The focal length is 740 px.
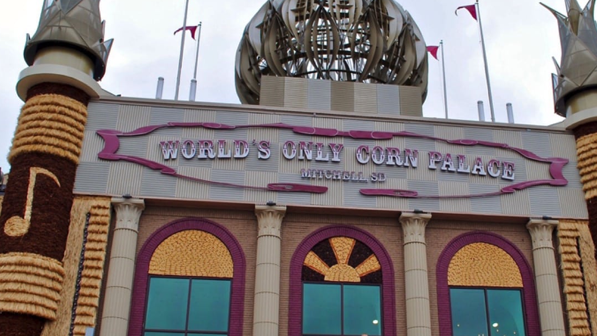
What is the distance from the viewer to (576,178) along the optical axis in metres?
25.4

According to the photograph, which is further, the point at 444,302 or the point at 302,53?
the point at 302,53

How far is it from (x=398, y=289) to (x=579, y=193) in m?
7.41

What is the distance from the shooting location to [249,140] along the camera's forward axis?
24.9 meters

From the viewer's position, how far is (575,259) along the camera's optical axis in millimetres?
23993

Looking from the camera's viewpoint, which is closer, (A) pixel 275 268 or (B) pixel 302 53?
(A) pixel 275 268

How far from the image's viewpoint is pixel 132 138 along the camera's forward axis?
24.6 metres

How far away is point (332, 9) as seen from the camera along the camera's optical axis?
27447 mm

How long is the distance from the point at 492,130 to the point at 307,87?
6875mm

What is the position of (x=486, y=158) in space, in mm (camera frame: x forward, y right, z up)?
(25448, 6584, 324)

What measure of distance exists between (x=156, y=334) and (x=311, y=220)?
19.9ft

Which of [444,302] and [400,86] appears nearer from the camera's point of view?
[444,302]

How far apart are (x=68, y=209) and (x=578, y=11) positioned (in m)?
20.2

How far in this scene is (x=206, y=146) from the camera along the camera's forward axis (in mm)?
24632

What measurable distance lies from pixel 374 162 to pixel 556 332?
8123 millimetres

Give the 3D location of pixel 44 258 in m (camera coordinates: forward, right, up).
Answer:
(21.46, -7.24, -2.59)

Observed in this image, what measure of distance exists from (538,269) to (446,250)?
10.3ft

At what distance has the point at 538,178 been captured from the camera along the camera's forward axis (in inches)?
996

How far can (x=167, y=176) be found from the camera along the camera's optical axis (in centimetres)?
2407

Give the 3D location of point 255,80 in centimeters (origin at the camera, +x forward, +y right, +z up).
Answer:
(3008, -173, 352)

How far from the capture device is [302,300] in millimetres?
23290
